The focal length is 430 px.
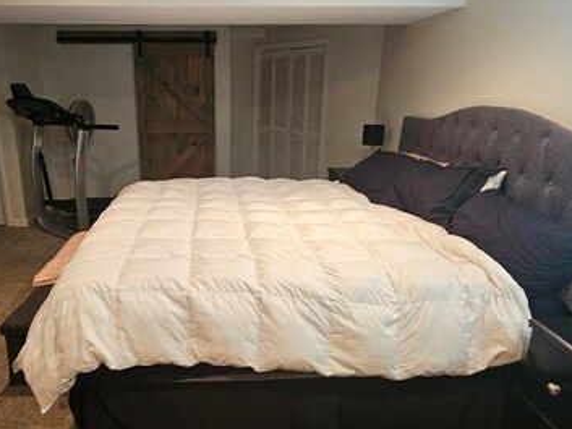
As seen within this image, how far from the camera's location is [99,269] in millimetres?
1534

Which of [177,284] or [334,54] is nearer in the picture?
[177,284]

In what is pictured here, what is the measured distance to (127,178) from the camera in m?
5.18

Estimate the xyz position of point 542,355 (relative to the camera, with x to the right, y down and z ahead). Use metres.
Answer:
(0.83, 0.46, 1.56)

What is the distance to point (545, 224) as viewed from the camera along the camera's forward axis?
1.85 meters

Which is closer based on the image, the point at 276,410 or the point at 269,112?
the point at 276,410

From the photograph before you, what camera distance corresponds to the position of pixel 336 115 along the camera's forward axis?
4424 mm

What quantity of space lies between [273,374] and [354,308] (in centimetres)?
39

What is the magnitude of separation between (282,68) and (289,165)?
1.15 meters

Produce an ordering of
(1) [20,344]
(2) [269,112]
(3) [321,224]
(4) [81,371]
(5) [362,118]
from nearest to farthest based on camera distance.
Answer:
(4) [81,371] < (1) [20,344] < (3) [321,224] < (5) [362,118] < (2) [269,112]

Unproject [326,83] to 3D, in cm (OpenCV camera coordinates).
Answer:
(39, -136, 448)

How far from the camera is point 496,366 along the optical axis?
1732mm

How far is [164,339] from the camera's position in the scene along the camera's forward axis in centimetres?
147

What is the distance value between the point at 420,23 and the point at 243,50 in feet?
8.85

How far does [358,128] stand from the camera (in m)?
4.19

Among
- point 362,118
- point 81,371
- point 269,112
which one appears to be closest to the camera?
point 81,371

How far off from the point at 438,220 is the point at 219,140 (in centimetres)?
344

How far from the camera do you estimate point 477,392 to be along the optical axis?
5.83 feet

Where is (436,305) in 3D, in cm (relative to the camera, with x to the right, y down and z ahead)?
(53, 32, 163)

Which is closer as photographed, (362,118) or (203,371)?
(203,371)

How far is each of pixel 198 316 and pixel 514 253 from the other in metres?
1.26

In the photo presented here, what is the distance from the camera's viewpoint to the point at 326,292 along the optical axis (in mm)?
1574

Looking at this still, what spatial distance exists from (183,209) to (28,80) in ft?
10.9
